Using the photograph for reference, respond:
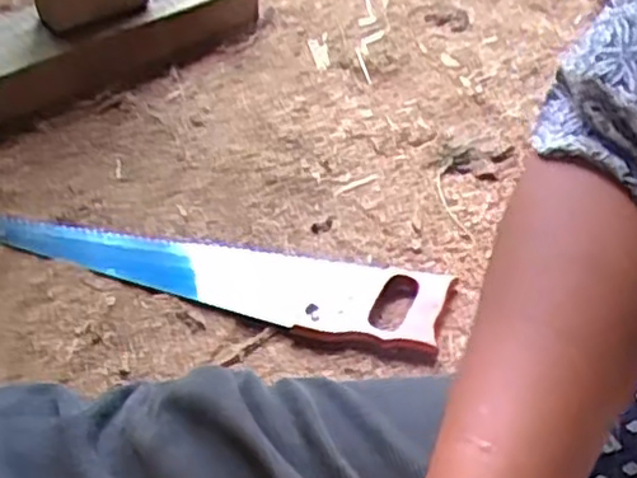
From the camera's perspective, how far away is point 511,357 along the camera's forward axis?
312mm

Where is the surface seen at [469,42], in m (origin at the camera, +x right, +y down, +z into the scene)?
(0.209, -0.271, 1.120)

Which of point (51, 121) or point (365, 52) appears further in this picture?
point (365, 52)

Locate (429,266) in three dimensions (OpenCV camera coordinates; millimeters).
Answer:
(112, 28, 825)

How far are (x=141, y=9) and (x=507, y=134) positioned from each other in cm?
47.5

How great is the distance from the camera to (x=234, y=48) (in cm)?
108.0

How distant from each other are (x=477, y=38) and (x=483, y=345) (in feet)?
2.887

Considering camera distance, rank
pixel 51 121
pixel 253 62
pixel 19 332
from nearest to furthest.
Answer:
pixel 19 332 → pixel 51 121 → pixel 253 62

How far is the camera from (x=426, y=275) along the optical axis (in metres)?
0.809

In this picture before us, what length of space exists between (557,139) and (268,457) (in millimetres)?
221

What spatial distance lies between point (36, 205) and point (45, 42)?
219mm

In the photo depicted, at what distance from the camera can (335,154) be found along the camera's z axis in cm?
94.2

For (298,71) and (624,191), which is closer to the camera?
(624,191)

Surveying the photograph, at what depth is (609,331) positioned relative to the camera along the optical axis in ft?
1.048

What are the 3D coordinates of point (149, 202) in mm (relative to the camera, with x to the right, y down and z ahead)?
(-180, -39, 873)

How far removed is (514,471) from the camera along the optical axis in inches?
11.39

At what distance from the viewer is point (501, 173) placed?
3.035 ft

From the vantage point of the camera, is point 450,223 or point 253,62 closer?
point 450,223

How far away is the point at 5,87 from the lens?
3.072 feet

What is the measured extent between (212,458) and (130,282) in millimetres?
395

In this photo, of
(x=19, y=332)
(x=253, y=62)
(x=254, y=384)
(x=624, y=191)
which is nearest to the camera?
(x=624, y=191)

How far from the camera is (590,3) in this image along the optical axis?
4.214 ft

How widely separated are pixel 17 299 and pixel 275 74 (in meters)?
0.438
